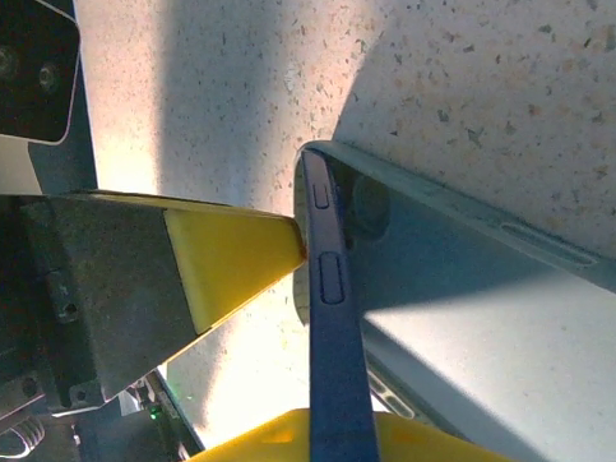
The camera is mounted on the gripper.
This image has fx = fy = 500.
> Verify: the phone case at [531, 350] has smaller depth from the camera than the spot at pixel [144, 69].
yes
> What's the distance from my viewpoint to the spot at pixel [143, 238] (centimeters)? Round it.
14
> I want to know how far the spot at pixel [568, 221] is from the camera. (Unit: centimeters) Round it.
10
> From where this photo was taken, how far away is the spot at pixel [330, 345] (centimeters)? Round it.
8
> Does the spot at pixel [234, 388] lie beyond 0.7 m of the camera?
no
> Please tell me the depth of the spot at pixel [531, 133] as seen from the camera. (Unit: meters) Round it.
0.11
